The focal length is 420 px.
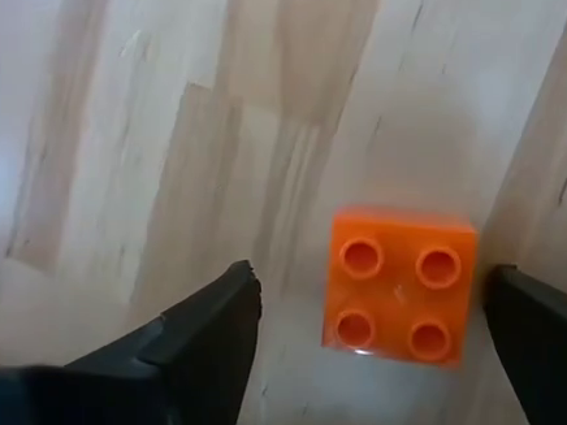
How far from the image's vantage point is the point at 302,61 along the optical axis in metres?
0.108

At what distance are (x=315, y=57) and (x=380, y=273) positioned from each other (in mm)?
57

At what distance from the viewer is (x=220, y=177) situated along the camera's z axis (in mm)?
119

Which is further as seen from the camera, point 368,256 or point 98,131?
point 98,131

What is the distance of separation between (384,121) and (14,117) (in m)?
0.109

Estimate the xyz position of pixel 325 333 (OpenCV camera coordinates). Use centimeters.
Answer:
(1.0, 2.8, 9.7)

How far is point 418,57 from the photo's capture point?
0.327ft

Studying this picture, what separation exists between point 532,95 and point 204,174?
8.7 cm

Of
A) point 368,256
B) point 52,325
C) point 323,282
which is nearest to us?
point 368,256

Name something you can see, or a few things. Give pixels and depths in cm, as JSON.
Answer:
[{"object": "orange four-stud block", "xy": [398, 300], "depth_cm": 9.0}]

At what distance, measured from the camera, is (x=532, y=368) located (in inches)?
3.09

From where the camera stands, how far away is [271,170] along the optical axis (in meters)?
0.115

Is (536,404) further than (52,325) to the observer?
No

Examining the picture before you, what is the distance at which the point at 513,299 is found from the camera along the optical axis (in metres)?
0.085

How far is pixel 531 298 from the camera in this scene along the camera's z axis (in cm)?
7.8

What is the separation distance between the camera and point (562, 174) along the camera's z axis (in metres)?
0.094

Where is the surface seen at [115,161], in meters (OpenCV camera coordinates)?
(-0.048, -0.015, 0.128)

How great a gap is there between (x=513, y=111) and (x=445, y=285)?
0.047m
